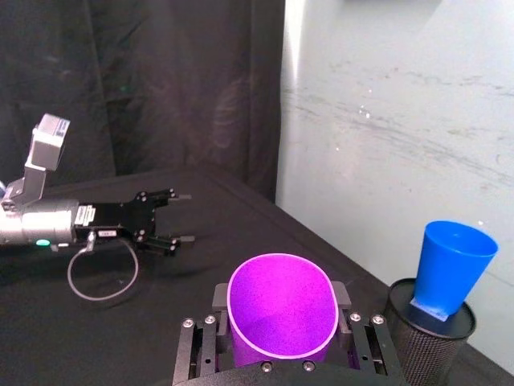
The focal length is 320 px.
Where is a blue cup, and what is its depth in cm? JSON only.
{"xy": [464, 257], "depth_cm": 28.2}
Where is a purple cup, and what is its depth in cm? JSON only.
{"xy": [281, 297], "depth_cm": 16.9}
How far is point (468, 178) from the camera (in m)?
0.613
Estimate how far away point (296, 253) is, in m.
0.564
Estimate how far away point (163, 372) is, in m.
0.349
